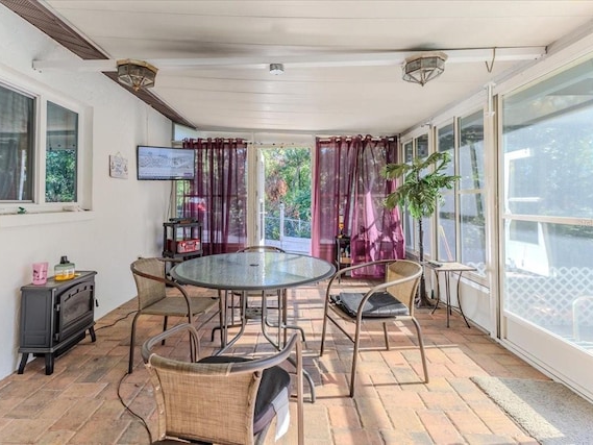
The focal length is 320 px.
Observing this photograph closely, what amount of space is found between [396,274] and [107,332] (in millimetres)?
2591

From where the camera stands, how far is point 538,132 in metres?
2.47

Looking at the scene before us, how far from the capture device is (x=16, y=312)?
2.20 meters

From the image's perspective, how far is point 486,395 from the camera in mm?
1990

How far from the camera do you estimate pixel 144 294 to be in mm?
2375

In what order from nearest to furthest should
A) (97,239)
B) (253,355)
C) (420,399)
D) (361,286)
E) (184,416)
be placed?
(184,416), (420,399), (253,355), (97,239), (361,286)

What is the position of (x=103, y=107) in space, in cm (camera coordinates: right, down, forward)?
(-194, -115, 324)

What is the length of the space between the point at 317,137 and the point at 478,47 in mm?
2972

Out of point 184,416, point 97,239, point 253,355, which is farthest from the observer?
point 97,239

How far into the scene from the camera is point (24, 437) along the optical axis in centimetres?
159

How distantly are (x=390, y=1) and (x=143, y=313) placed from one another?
2524 mm

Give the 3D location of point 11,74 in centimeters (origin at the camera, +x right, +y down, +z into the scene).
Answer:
(-196, -102, 221)

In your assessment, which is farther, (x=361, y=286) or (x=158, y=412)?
(x=361, y=286)

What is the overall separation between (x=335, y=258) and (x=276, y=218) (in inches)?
49.9

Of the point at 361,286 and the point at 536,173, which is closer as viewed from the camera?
the point at 536,173

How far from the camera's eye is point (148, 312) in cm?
230

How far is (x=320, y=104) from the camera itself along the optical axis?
3744 millimetres

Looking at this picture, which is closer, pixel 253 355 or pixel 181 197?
pixel 253 355

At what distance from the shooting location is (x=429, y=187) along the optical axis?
11.6 feet

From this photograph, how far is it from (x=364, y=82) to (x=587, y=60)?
1594 millimetres

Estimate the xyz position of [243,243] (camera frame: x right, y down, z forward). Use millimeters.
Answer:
(-835, 328, 5050)

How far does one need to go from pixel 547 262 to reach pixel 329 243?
121 inches

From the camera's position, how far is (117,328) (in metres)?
3.00
